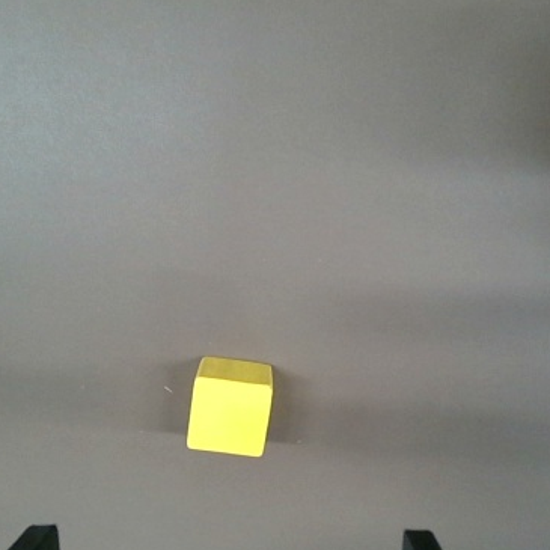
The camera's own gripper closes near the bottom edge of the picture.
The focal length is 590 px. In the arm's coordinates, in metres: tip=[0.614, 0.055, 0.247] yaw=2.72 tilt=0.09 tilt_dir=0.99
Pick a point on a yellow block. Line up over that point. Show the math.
Yellow block: pixel (232, 389)
Where the gripper would land: (261, 345)
Gap right in the image ~ -0.016 m
Gap up in the image ~ -0.017 m
Image right, in the arm's axes = (cos(yaw), sin(yaw)) = (cos(2.72), sin(2.72)) = (-0.912, 0.409)
Image up, in the arm's axes = (-sin(yaw), cos(yaw)) = (-0.409, -0.912)
Move = gap right * image right + gap up * image up = -0.016 * (-0.912, 0.409) + (-0.017) * (-0.409, -0.912) = (0.022, 0.009) m
New position = tip + move = (0.614, 0.055) + (0.022, 0.009) = (0.636, 0.064) m
Distance to move = sqrt(0.022**2 + 0.009**2) = 0.024 m
Lined up to begin with (within 0.02 m)? 0.024 >= 0.02, so no
